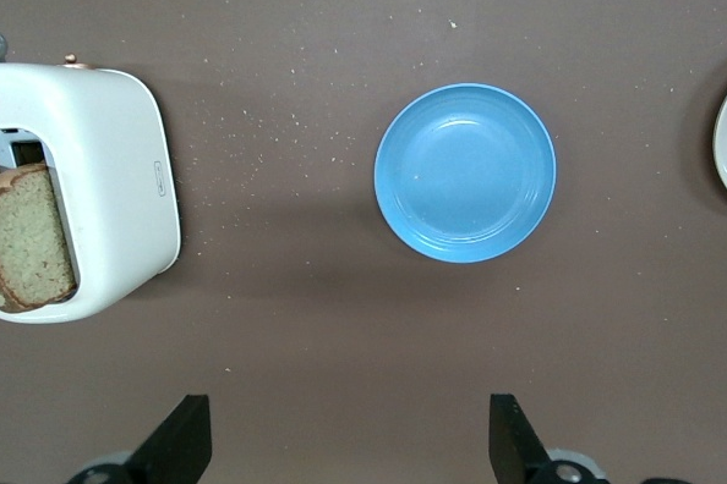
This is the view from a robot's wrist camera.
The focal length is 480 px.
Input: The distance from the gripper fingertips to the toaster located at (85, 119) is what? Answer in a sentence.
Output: I'd put it at 360 mm.
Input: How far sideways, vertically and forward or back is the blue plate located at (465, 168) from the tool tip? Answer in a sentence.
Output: The fingertips need to go 105 mm right, 94 mm up and 379 mm forward.
